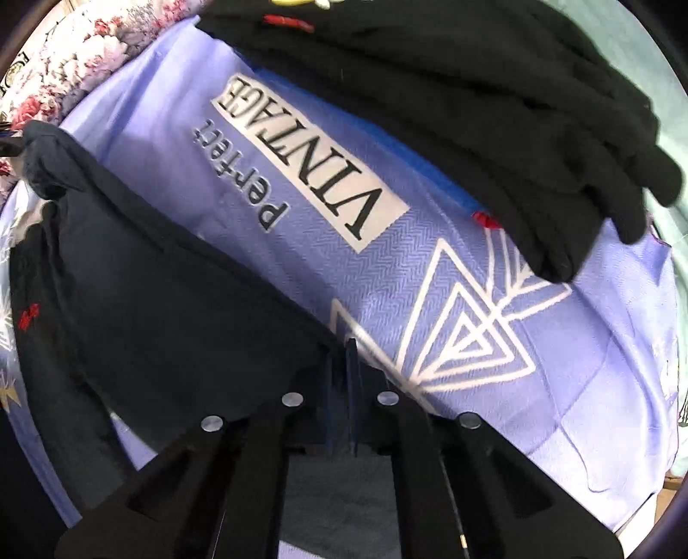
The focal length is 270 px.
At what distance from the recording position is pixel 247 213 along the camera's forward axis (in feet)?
0.461

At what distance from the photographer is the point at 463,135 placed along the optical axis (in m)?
0.092

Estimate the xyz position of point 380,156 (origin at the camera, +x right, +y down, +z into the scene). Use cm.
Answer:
(2.0, -6.7, 12.7)

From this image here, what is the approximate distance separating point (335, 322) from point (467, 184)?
9.1 centimetres

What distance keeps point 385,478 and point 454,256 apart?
0.410 ft

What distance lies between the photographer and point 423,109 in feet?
0.306

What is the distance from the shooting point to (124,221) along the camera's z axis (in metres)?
0.124

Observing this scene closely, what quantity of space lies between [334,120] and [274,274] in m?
0.094

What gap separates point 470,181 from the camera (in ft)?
0.337

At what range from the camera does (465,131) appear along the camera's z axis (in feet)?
0.299

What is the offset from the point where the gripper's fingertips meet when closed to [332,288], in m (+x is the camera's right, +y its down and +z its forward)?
(-0.006, -0.035, 0.001)

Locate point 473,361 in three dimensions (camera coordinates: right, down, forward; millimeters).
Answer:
(66, 39, 119)

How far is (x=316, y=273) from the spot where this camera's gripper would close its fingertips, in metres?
0.044

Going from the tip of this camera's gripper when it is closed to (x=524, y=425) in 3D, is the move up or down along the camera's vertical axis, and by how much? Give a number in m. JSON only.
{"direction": "down", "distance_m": 0.044}

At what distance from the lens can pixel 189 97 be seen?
15.6 centimetres

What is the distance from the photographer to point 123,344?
0.124 m

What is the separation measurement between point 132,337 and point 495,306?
21.0 centimetres

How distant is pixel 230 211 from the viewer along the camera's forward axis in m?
0.143

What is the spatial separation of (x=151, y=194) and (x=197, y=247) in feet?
0.285

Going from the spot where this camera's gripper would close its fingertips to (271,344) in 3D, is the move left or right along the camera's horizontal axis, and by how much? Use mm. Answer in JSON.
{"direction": "left", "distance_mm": 36}

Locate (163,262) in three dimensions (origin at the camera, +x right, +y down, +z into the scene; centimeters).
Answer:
(-10.2, -1.2, 12.6)
